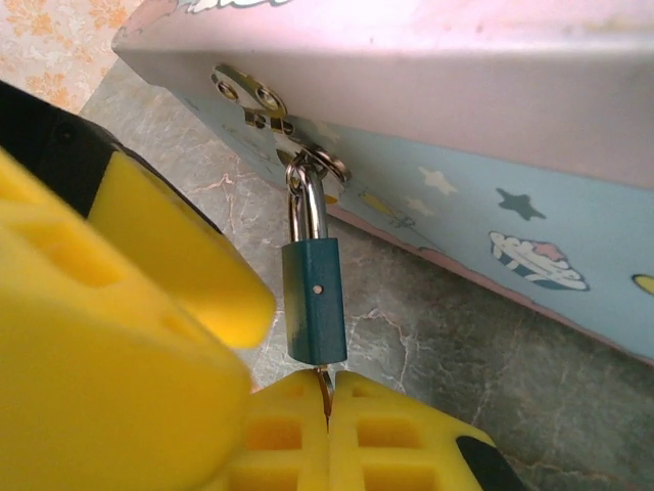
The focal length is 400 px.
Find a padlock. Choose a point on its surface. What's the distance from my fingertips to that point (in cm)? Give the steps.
Where the fingertips would meet: pixel (332, 392), depth ≈ 9.3 cm
Padlock: pixel (310, 260), depth ≈ 8.3 cm
Ahead = object depth - fingertip depth = 8.3 - 9.3 = -1.0 cm
Right of the fingertips ≈ -0.5 cm
Down from the fingertips ≈ -3.1 cm
Total distance = √(ahead² + right² + down²) = √((-1.0)² + (-0.5)² + (-3.1)²) = 3.3 cm
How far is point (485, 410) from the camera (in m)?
0.100
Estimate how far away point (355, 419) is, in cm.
6.9
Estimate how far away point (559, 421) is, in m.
0.091
